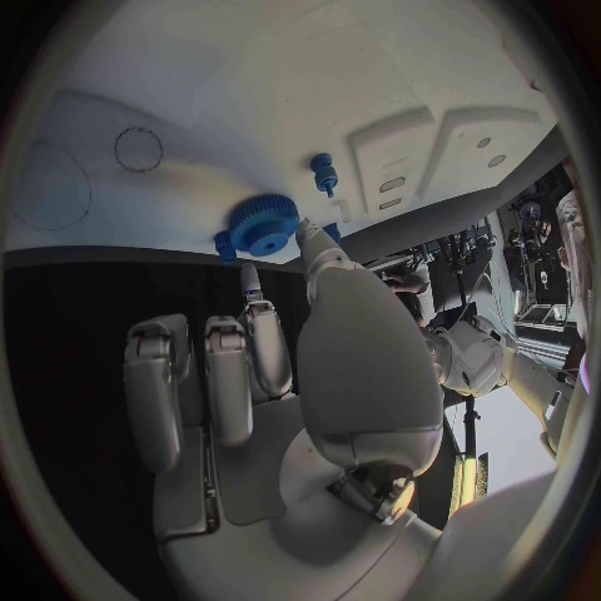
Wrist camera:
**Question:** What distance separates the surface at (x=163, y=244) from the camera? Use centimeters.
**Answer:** From where the picture was taken, the surface at (x=163, y=244) is about 12.0 cm away.

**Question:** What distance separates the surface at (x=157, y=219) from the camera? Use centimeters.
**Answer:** From where the picture was taken, the surface at (x=157, y=219) is about 9.1 cm away.

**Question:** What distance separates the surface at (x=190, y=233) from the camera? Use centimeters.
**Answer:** From where the picture was taken, the surface at (x=190, y=233) is about 12.6 cm away.

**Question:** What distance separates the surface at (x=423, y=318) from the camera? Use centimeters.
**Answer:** From where the picture was taken, the surface at (x=423, y=318) is about 153.5 cm away.

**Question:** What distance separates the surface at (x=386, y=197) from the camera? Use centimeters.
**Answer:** From where the picture was taken, the surface at (x=386, y=197) is about 14.1 cm away.

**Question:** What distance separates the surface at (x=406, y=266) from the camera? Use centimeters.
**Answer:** From where the picture was taken, the surface at (x=406, y=266) is about 146.8 cm away.

